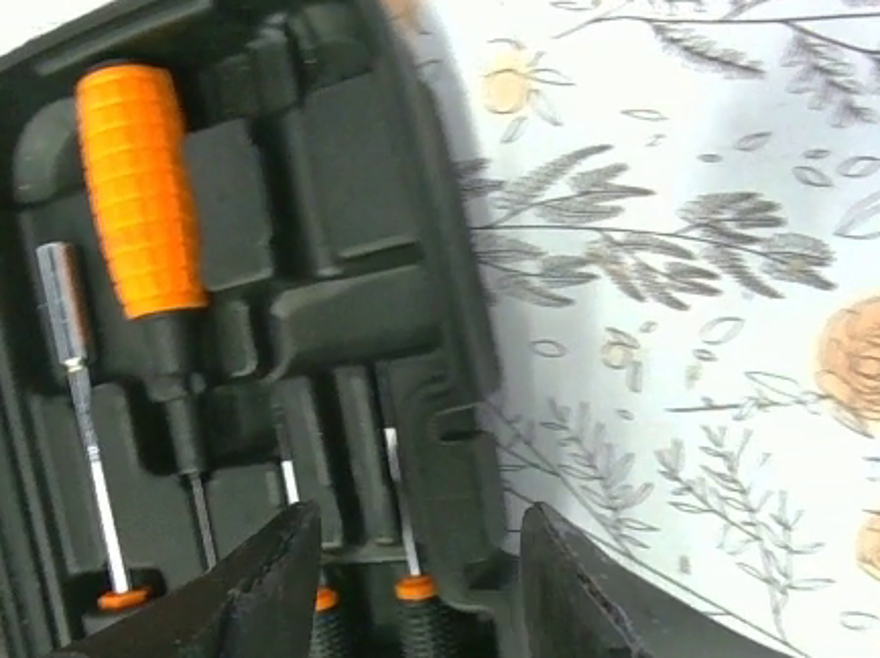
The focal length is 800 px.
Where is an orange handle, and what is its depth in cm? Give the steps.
Location: (127, 106)
Edges: (120, 63), (159, 312)
Apparent size = √((159 − 120)² + (312 − 63)²) = 252 px
Physical size ≈ 6.1 cm
Distance from the camera = focal length × physical size / apparent size = 800 × 6.1 / 252 = 19.4 cm
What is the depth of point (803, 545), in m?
0.18
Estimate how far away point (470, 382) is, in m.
0.17
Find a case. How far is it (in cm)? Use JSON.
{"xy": [344, 321], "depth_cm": 18.8}
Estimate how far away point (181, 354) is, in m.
0.20
